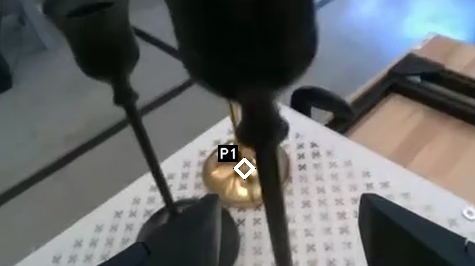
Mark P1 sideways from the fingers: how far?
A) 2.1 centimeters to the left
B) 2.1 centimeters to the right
A) 2.1 centimeters to the left
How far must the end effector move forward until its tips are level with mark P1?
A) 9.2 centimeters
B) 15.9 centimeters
B) 15.9 centimeters
